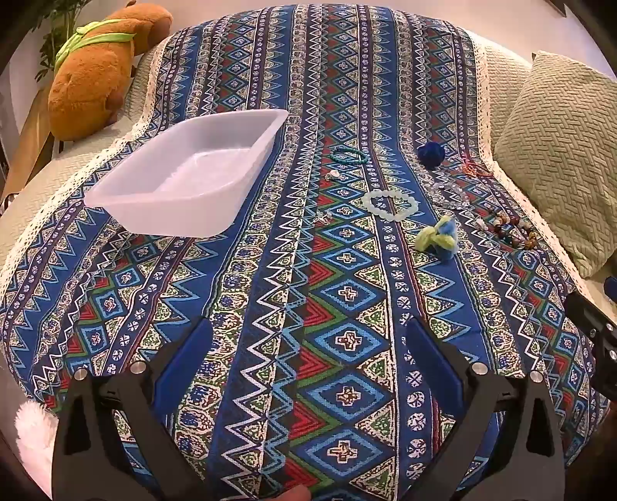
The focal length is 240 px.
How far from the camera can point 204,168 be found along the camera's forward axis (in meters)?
0.334

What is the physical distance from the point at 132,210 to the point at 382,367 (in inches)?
9.17

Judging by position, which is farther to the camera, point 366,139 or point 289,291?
point 366,139

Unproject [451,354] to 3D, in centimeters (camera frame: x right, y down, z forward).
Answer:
(5.3, 3.8, 7.1)

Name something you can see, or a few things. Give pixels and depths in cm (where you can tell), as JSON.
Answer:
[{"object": "blue-green hair tie", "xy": [439, 236]}, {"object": "turquoise bracelet", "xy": [347, 155]}, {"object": "empty translucent plastic bin", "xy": [185, 169], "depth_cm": 34.2}, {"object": "blue patterned cloth", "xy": [339, 316], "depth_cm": 15.5}, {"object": "pale bead bracelet", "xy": [388, 204]}]

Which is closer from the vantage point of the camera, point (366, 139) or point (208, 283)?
point (208, 283)

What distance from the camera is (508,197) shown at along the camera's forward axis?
10.57 inches

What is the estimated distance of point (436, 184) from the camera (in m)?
0.278

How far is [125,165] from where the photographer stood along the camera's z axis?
23.0cm

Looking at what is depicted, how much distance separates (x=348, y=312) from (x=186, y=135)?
39.7cm

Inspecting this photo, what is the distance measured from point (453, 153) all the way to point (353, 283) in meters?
0.380

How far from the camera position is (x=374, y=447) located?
0.090 metres

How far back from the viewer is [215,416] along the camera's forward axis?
10.3cm

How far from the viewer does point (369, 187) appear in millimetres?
278

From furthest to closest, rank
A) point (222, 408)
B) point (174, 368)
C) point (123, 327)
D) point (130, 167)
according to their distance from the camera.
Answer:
point (130, 167) > point (123, 327) > point (222, 408) > point (174, 368)

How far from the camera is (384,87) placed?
35.2 centimetres

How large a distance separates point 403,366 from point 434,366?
0.057 meters

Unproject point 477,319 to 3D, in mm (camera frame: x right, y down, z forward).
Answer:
(128, 51, 141)
